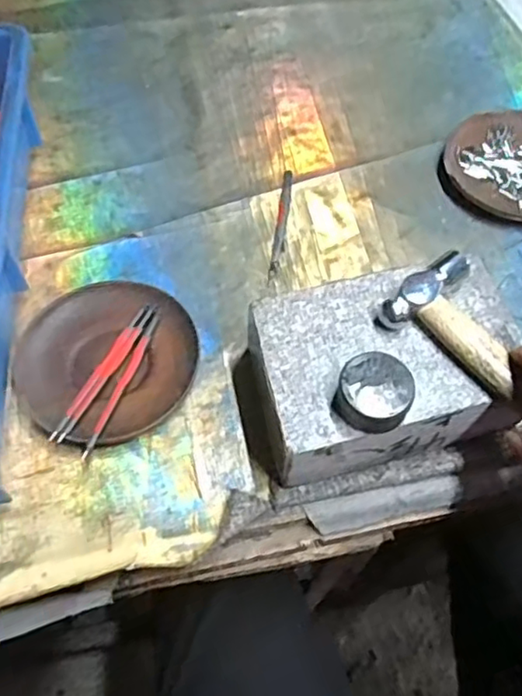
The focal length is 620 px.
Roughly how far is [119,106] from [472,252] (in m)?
0.328

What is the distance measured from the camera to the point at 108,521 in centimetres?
36.7

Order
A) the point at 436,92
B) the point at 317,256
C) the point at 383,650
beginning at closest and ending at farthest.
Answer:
the point at 317,256 → the point at 436,92 → the point at 383,650

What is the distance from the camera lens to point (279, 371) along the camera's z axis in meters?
0.346

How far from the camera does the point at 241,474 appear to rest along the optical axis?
38.0 centimetres

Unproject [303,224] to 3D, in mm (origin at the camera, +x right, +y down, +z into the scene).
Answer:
(32, -95, 468)

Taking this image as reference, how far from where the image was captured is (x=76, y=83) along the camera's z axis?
54.9cm

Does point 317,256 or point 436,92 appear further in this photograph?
point 436,92

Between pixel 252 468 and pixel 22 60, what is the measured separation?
1.128 ft

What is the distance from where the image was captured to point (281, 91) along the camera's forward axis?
0.538m

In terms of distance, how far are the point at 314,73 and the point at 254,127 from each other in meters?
0.083

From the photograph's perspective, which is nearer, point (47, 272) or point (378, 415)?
point (378, 415)

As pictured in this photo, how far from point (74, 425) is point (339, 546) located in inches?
7.02

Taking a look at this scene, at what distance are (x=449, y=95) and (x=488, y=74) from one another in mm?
50

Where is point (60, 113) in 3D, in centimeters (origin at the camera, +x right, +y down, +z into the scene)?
(-17.7, -20.7, 52.9)

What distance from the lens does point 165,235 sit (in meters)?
0.468

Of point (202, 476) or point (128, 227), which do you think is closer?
point (202, 476)

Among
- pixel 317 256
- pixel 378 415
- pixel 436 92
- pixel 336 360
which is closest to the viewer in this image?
pixel 378 415

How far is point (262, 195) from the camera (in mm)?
476

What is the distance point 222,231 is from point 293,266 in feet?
0.209

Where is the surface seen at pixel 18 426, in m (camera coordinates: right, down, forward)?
(-0.154, 0.049, 0.396)

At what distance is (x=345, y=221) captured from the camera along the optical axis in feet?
1.530

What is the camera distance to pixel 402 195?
484 millimetres
